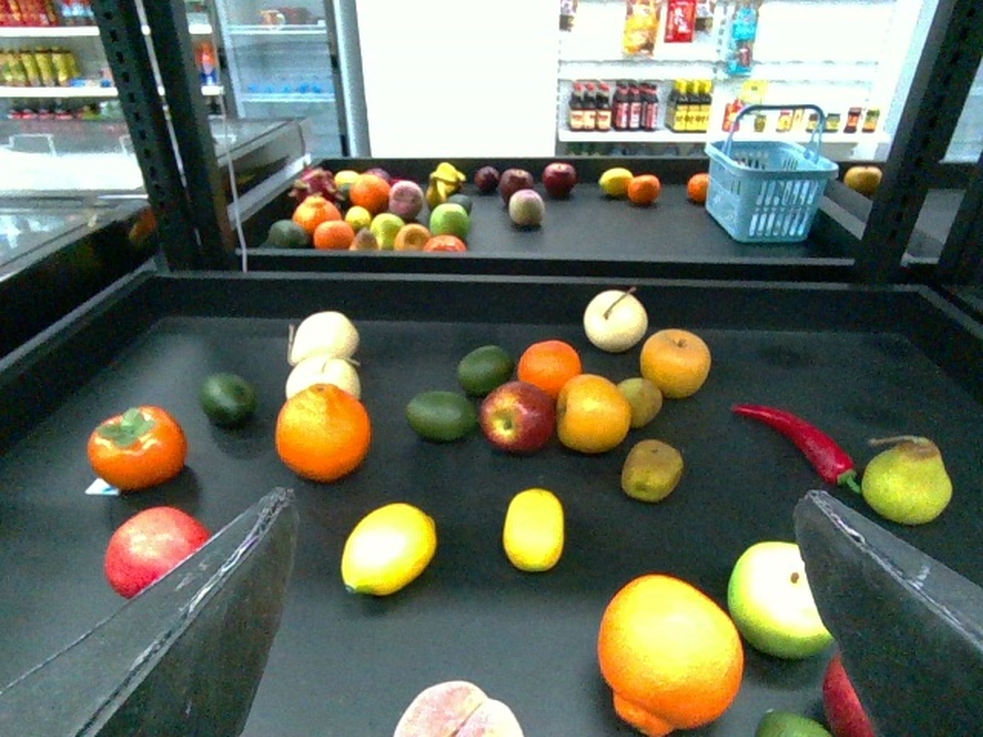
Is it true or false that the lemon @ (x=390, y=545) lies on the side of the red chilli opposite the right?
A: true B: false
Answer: A
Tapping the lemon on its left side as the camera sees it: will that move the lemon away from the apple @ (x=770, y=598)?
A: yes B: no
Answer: B
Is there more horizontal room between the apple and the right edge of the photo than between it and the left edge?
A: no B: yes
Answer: A
